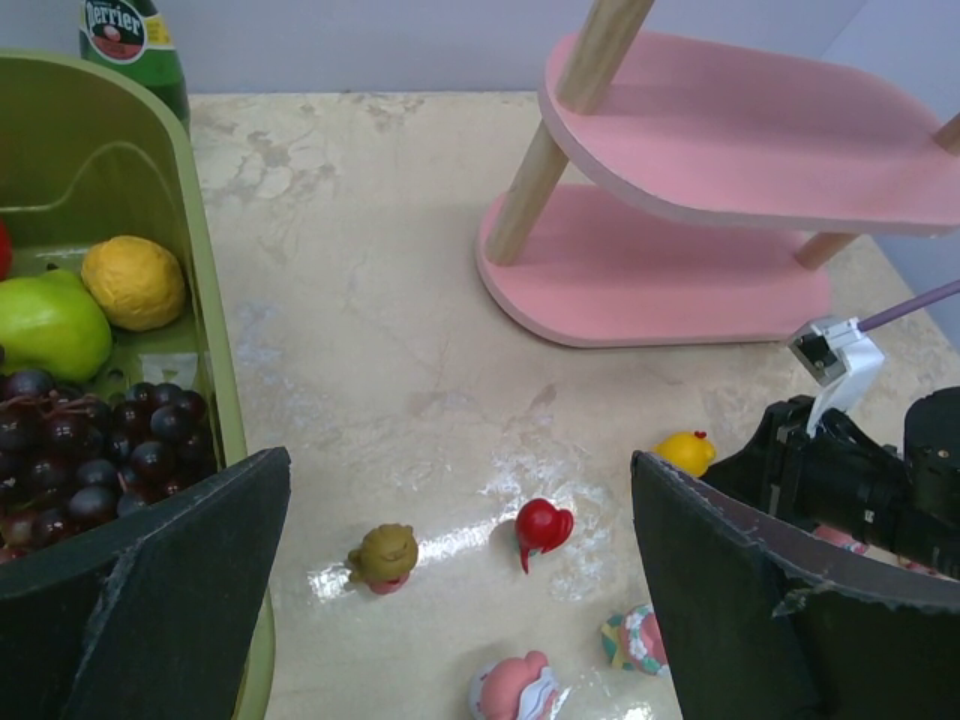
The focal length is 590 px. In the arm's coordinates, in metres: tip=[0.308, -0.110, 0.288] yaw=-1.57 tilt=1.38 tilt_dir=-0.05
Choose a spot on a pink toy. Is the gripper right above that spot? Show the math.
Pink toy: pixel (518, 689)
Spot straight below the gripper: (363, 609)
Gap right in the image ≈ 0.087 m
Gap up in the image ≈ -0.047 m
Image right, in the arm's axes = (cos(yaw), sin(yaw)) = (cos(-1.57), sin(-1.57)) = (0.001, -1.000)
Image up, in the arm's axes = (-sin(yaw), cos(yaw)) = (1.000, 0.001)
Move = gap right * image right + gap up * image up = 0.087 * (0.001, -1.000) + (-0.047) * (1.000, 0.001) = (-0.047, -0.087) m
Target = tip + move = (0.308, -0.110) + (-0.047, -0.087) = (0.261, -0.197) m
Length of the move = sqrt((-0.047)^2 + (-0.087)^2) = 0.099 m
Lined up (within 0.02 m)? 0.099 >= 0.02, so no
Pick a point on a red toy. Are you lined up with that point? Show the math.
Red toy: pixel (545, 525)
Spot straight below the gripper: (363, 609)
Gap right in the image ≈ 0.110 m
Gap up in the image ≈ 0.050 m
Image right, in the arm's axes = (cos(yaw), sin(yaw)) = (cos(-1.57), sin(-1.57)) = (0.001, -1.000)
Image up, in the arm's axes = (-sin(yaw), cos(yaw)) = (1.000, 0.001)
Move = gap right * image right + gap up * image up = 0.110 * (0.001, -1.000) + 0.050 * (1.000, 0.001) = (0.050, -0.110) m
Target = tip + move = (0.308, -0.110) + (0.050, -0.110) = (0.358, -0.220) m
Length of the move = sqrt(0.050^2 + (-0.110)^2) = 0.121 m
Lined up (within 0.02 m)? 0.121 >= 0.02, so no
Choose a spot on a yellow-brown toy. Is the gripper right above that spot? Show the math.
Yellow-brown toy: pixel (687, 450)
Spot straight below the gripper: (363, 609)
Gap right in the image ≈ 0.228 m
Gap up in the image ≈ 0.114 m
Image right, in the arm's axes = (cos(yaw), sin(yaw)) = (cos(-1.57), sin(-1.57)) = (0.001, -1.000)
Image up, in the arm's axes = (-sin(yaw), cos(yaw)) = (1.000, 0.001)
Move = gap right * image right + gap up * image up = 0.228 * (0.001, -1.000) + 0.114 * (1.000, 0.001) = (0.114, -0.228) m
Target = tip + move = (0.308, -0.110) + (0.114, -0.228) = (0.422, -0.338) m
Length of the move = sqrt(0.114^2 + (-0.228)^2) = 0.255 m
Lined up (within 0.02 m)? 0.255 >= 0.02, so no
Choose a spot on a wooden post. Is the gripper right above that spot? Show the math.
Wooden post: pixel (611, 23)
Spot straight below the gripper: (363, 609)
Gap right in the image ≈ 0.084 m
Gap up in the image ≈ 0.269 m
Image right, in the arm's axes = (cos(yaw), sin(yaw)) = (cos(-1.57), sin(-1.57)) = (0.001, -1.000)
Image up, in the arm's axes = (-sin(yaw), cos(yaw)) = (1.000, 0.001)
Move = gap right * image right + gap up * image up = 0.084 * (0.001, -1.000) + 0.269 * (1.000, 0.001) = (0.269, -0.084) m
Target = tip + move = (0.308, -0.110) + (0.269, -0.084) = (0.577, -0.194) m
Length of the move = sqrt(0.269^2 + (-0.084)^2) = 0.282 m
Lined up (within 0.02 m)? 0.282 >= 0.02, so no
